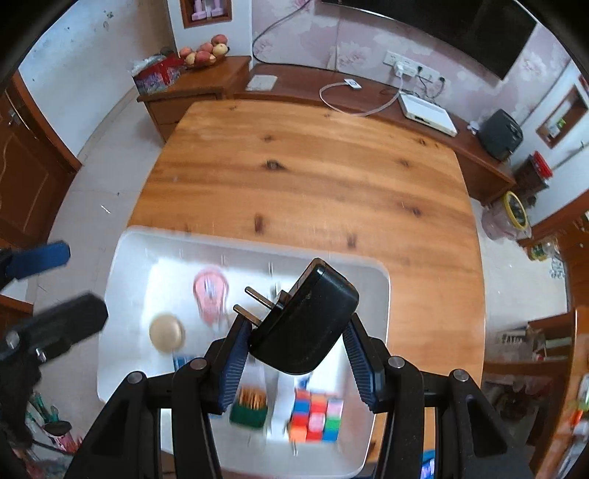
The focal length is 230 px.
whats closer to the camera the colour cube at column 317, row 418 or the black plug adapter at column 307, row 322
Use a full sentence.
Of the two, the colour cube at column 317, row 418 and the black plug adapter at column 307, row 322, the one nearest the camera is the black plug adapter.

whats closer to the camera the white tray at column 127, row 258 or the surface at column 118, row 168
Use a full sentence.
Of the two, the white tray at column 127, row 258 and the surface at column 118, row 168, the one nearest the camera is the white tray at column 127, row 258.

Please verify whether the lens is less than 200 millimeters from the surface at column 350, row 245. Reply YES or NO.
NO

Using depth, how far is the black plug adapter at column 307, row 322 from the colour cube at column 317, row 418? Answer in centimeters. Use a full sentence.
Going straight from the black plug adapter at column 307, row 322 to the colour cube at column 317, row 418 covers 17 centimeters.

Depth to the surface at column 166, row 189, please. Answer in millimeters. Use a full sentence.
The surface at column 166, row 189 has a depth from the camera of 324 millimeters.

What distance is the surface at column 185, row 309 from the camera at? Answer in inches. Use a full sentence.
From the lens, the surface at column 185, row 309 is about 11 inches away.

